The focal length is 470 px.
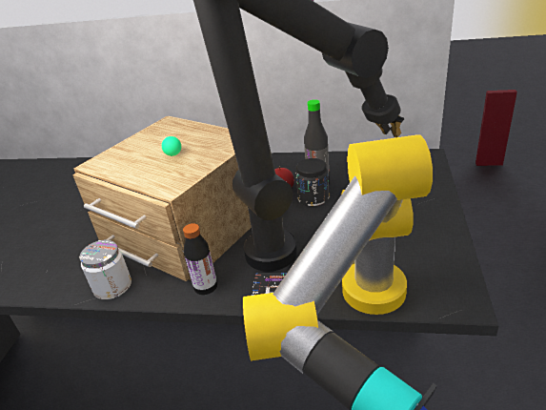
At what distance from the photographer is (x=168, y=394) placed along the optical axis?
6.069ft

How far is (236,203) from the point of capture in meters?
1.061

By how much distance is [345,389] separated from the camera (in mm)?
593

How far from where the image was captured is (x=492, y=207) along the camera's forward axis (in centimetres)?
260.8

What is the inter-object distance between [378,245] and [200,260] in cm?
34.0

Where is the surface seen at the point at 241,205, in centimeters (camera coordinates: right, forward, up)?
(-7.2, 107.8, -0.1)

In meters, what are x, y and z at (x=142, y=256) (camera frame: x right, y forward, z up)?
(-0.289, 1.045, -0.113)

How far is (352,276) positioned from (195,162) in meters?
0.399

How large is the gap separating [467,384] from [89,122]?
165.4 cm

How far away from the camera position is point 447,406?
168.9 cm

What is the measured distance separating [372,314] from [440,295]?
5.55 inches

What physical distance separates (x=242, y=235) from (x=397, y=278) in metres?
0.383

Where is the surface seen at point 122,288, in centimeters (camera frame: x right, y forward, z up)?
(-31.2, 97.8, -17.3)

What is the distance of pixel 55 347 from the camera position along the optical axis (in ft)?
6.914

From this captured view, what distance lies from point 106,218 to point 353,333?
1289 millimetres

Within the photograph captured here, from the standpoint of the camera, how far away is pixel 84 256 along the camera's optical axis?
0.945 metres

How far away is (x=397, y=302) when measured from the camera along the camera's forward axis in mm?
866

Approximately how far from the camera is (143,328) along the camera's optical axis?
2146 mm
